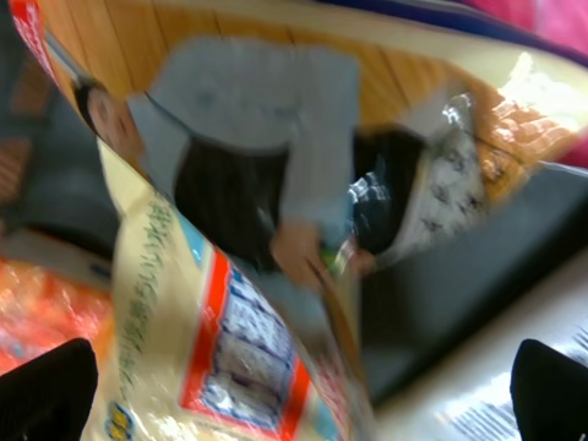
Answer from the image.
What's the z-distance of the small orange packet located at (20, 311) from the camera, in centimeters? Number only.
14.4

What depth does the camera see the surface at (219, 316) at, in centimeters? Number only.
12.3

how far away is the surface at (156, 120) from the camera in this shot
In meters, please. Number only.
0.077

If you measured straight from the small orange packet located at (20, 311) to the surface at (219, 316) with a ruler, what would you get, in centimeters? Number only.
8.0

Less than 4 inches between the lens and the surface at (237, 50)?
yes

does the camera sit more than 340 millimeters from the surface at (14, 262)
no

